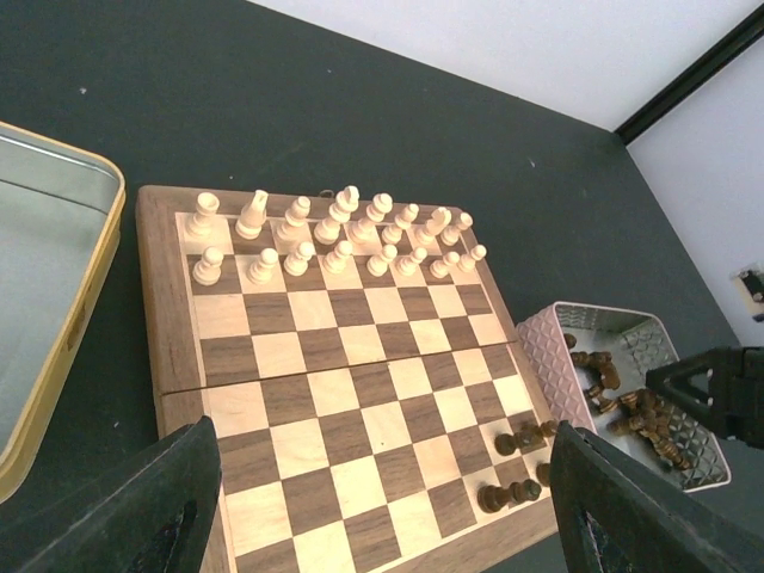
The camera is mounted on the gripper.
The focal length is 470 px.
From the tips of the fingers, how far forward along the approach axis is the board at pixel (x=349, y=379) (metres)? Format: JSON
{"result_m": 0.181}
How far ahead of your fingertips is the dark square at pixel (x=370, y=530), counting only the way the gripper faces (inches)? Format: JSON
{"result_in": 4.4}
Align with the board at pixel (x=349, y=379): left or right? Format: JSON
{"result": "left"}
